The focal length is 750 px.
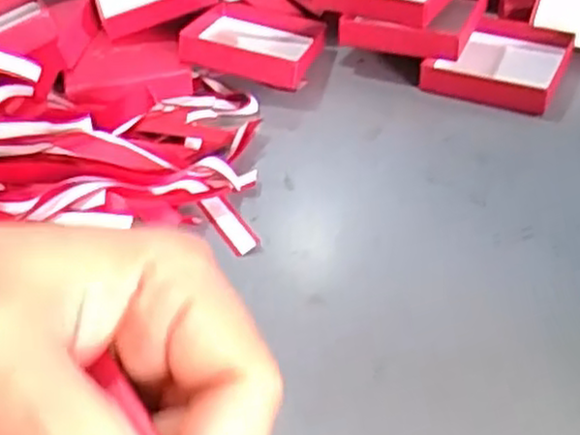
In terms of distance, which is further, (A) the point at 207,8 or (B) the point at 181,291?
(A) the point at 207,8

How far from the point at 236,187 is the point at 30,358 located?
326 mm

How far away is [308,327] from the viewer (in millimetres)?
378

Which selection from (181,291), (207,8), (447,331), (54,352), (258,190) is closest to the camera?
(54,352)

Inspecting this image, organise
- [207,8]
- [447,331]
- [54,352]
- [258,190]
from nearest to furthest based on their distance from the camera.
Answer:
[54,352], [447,331], [258,190], [207,8]

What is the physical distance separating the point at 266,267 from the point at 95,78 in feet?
0.71

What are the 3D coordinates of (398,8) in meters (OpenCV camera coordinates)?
(0.078, -0.151, 0.538)

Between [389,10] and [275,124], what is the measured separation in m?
0.12

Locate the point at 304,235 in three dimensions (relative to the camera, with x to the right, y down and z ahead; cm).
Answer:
(0.8, 1.0, 42.8)

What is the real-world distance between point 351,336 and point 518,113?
0.24m

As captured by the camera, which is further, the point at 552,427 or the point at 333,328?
the point at 333,328

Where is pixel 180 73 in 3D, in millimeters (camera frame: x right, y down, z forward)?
(-80, -105, 540)

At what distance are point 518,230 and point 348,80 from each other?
207 mm

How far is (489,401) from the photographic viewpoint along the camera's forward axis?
34.0cm

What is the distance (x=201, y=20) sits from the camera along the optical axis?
59.1 centimetres

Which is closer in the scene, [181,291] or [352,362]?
[181,291]

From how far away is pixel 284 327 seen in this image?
379mm

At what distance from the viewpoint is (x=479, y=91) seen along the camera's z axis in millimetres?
541

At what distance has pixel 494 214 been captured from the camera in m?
0.44

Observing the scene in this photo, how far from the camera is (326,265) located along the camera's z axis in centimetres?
41.0

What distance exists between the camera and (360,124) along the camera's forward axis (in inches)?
20.46

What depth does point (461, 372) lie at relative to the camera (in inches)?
13.86

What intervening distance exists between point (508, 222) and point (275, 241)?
134mm
